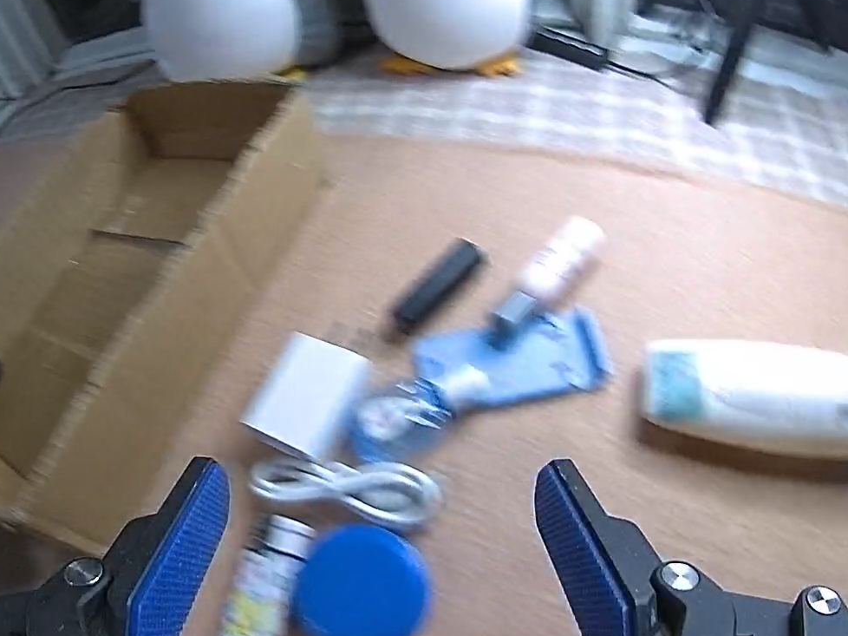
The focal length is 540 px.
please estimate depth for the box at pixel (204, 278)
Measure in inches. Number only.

8.9

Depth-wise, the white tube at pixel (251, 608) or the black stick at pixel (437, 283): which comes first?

white tube

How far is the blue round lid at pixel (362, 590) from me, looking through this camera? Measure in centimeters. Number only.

17.5

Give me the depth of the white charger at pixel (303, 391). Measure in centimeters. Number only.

21.4

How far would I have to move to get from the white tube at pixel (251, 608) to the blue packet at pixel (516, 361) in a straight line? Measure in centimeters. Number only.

14.8

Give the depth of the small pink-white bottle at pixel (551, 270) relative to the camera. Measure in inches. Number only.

8.9

